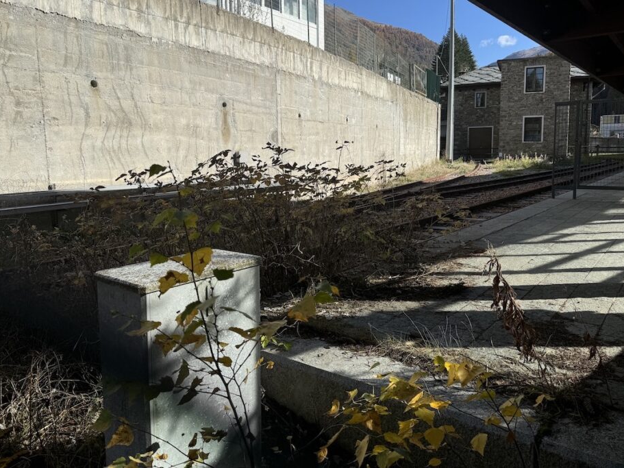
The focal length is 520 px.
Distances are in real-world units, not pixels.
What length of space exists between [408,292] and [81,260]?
2.60 metres

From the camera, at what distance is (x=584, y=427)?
214cm

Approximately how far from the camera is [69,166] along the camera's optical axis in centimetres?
1017

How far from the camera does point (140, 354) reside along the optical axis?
1859 mm

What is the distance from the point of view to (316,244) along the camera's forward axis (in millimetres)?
4496

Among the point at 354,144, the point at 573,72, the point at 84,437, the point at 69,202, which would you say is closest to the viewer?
the point at 84,437

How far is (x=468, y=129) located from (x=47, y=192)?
42985mm

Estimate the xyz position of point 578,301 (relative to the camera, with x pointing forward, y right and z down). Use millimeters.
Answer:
(4044, 2073, 528)

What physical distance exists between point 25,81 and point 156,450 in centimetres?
957

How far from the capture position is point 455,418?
2.24 m

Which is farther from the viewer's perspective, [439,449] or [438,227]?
[438,227]

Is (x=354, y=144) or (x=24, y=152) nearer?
(x=24, y=152)

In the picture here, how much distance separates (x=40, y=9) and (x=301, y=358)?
31.9 feet

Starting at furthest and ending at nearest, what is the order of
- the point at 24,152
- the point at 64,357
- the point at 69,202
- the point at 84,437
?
1. the point at 24,152
2. the point at 69,202
3. the point at 64,357
4. the point at 84,437

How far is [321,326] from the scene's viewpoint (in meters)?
3.48

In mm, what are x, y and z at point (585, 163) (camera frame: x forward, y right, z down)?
(13425, 7077, -1822)

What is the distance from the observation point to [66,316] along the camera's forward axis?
3585mm

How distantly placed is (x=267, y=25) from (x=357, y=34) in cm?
812

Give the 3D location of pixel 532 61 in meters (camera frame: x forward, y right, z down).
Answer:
(40.31, 17.10, -13.38)

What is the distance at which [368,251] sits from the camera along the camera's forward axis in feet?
16.1

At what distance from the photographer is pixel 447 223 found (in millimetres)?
8437

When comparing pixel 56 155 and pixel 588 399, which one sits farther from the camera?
pixel 56 155

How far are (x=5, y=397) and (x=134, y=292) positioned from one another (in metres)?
1.76
